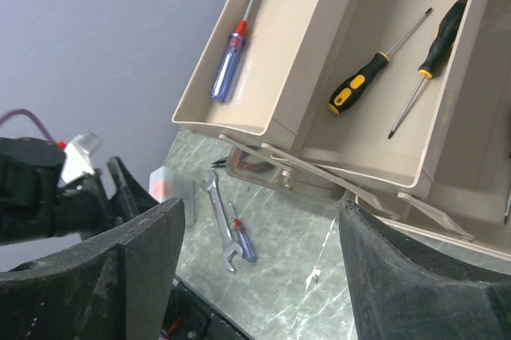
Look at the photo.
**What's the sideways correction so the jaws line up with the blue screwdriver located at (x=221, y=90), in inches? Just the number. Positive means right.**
-2.4

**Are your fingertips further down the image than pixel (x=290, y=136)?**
yes

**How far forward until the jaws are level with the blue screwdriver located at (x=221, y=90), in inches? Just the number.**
10.5

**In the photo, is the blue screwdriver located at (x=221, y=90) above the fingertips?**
yes

